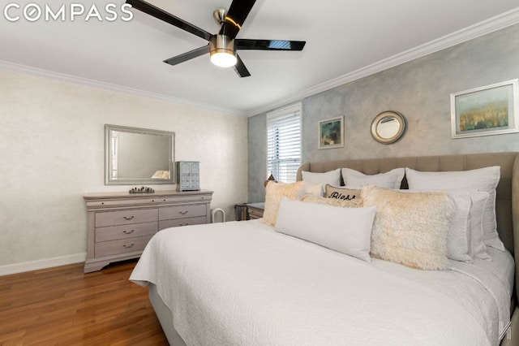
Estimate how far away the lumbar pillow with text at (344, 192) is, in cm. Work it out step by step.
Opposite edges: (324, 190), (360, 195)
Real span ≈ 31.8 cm
Span in pixels = √((360 - 324)² + (195 - 190)²) = 36 px
Focal length ≈ 230 px
Distance from the camera = focal length × real span / span in pixels = 230 × 31.8 / 36 = 203.2 cm
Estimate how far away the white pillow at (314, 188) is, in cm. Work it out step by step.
Opposite edges: (303, 187), (323, 190)
Real span ≈ 19.1 cm
Span in pixels = √((323 - 303)² + (190 - 187)²) = 20 px
Distance from the camera = focal length × real span / span in pixels = 230 × 19.1 / 20 = 219.7 cm
